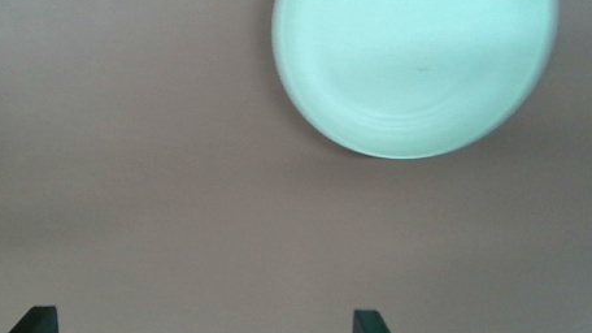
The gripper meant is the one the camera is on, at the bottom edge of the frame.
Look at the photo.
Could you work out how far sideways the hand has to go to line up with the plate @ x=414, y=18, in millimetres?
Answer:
Right: 161 mm.
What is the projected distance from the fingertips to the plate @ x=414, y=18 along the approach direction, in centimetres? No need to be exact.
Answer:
28 cm.
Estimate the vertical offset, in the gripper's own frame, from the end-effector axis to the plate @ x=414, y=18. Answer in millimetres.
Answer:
Up: 131 mm.
